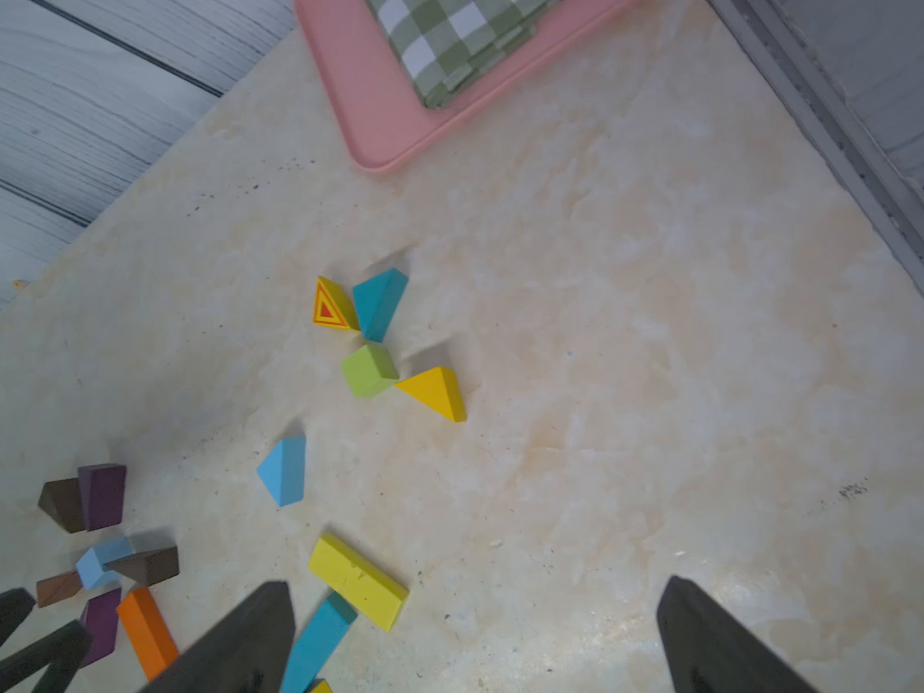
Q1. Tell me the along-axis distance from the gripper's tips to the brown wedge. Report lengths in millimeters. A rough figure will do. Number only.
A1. 184

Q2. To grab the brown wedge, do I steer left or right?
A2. left

